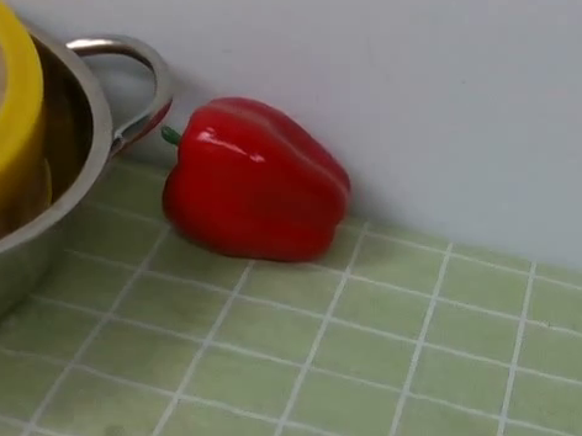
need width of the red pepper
The true width of the red pepper is 3.5 inches.
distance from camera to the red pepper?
Measured from the camera, the red pepper is 21.7 inches away.
